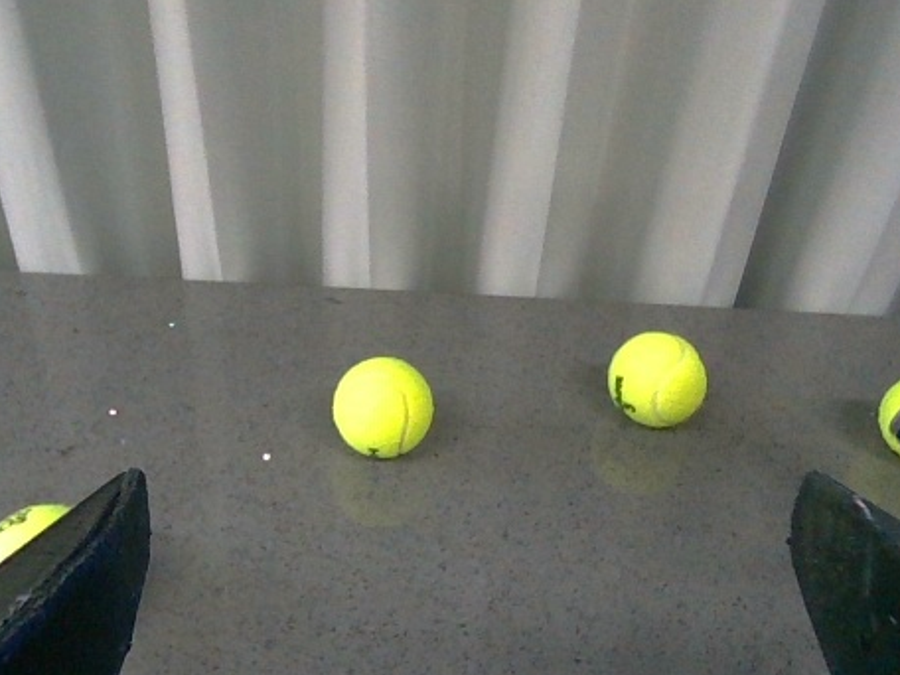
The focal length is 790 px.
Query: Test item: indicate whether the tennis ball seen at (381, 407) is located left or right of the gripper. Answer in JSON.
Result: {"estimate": "left"}
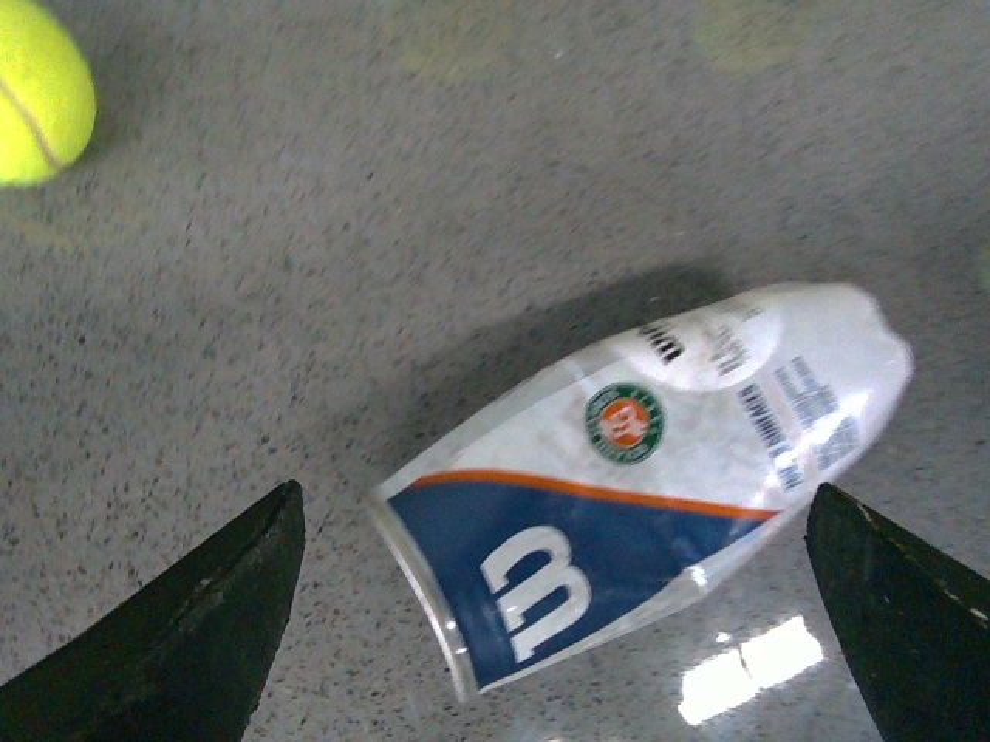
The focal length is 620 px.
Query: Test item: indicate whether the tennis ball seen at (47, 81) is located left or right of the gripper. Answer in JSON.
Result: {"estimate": "left"}
